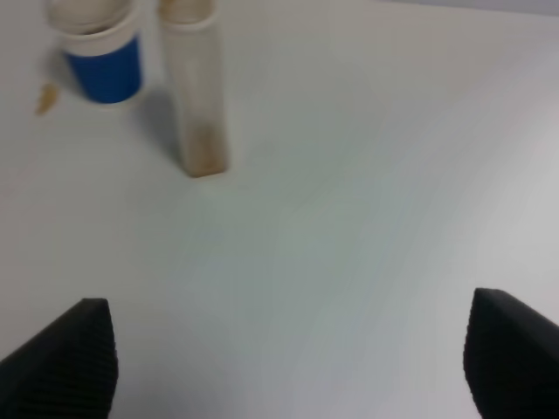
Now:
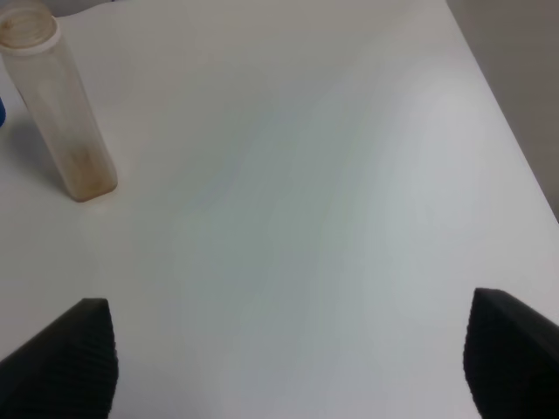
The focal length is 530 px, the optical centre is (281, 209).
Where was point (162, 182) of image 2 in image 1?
[271, 175]
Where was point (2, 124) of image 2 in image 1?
[138, 91]
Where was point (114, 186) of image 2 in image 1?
[227, 168]
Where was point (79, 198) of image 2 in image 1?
[193, 174]
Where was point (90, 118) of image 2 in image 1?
[222, 100]
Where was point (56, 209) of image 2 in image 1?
[171, 180]
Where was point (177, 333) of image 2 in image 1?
[258, 323]
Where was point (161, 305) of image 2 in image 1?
[248, 292]
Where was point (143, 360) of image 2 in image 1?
[222, 339]
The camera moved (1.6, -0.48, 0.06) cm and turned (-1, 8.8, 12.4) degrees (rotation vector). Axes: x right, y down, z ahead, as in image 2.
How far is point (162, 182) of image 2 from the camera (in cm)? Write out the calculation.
In image 1: (271, 175)
Lens distortion: small
Without the rotation = (271, 175) rotated by (1, -8.8, -12.4) degrees = (181, 177)
Parallax in x = 181 - 162 = 19 px
Pixels from centre = 181 - 281 = -100 px
Depth = (focal length * move right - pixels from centre * move ahead) / parallax = (530 * 1.6 - (-100) * 0.06) / 19 = (848 - (-6)) / 19 = 854 / 19 = 44.9 cm
